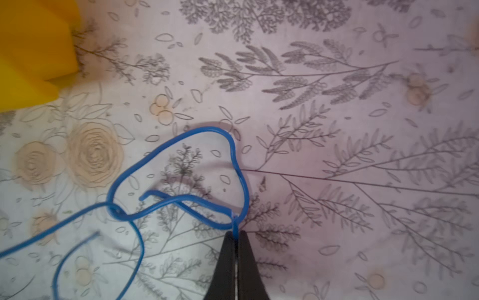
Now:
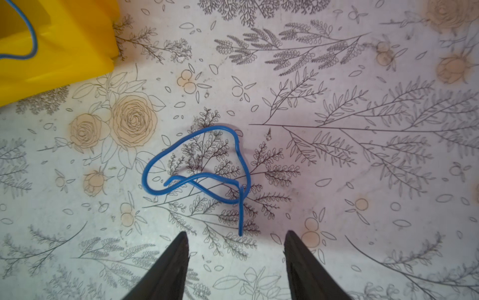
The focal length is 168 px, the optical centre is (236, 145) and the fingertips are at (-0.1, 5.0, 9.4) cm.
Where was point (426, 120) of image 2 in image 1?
[468, 179]
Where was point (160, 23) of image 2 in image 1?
[132, 33]
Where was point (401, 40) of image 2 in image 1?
[441, 72]
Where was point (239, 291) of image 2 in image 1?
out of view
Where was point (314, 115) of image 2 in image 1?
[322, 163]
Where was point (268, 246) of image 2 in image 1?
out of view
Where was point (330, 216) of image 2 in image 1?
[335, 294]
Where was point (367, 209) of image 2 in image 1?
[383, 288]
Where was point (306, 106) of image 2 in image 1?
[312, 151]
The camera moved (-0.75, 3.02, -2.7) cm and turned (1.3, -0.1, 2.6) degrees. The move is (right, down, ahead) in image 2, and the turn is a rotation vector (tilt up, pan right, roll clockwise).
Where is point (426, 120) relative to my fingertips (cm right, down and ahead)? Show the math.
Match in image 1: (468, 179)
Lens distortion: small
Without the rotation = (468, 179) rotated by (-1.3, 0.1, -2.6) degrees = (471, 172)
Parallax in y = 172 − 120 = 52 px
Pixels from centre = 172 − 145 = 27 px
Depth = (focal length × move down − pixels from centre × move ahead) ÷ parallax = (168 × 3.02 − 27 × (-2.7)) ÷ 52 = (507.36 − (-72.9)) ÷ 52 = 580.26 ÷ 52 = 11.2 cm
Right of the camera = (x − centre x) × depth ÷ focal length = (426 − 236) × 11.2 ÷ 168 = 12.7 cm
Down from the camera = (y − centre y) × depth ÷ focal length = (120 − 145) × 11.2 ÷ 168 = -1.7 cm
From the fingertips = (right, down, depth) − fingertips = (12.7, -1.7, 11.2) − (-0.1, 5.0, 9.4) = (12.8, -6.7, 1.8) cm
Between the fingers? no
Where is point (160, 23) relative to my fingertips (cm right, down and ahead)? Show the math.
Match in image 1: (132, 33)
Lens distortion: small
Without the rotation = (132, 33) rotated by (-1.3, 0.1, -2.6) degrees = (129, 43)
Parallax in x = 129 − 160 = -31 px
Pixels from centre = 129 − 236 = -107 px
Depth = (focal length × move right − pixels from centre × move ahead) ÷ parallax = (168 × (-0.75) − (-107) × (-2.7)) ÷ (-31) = (-126 − 288.9) ÷ (-31) = -414.9 ÷ (-31) = 13.4 cm
Right of the camera ≈ -6.1 cm
Down from the camera ≈ -9.1 cm
From the fingertips = (right, down, depth) − fingertips = (-6.1, -9.1, 13.4) − (-0.1, 5.0, 9.4) = (-6.0, -14.1, 4.0) cm
Between the fingers? no
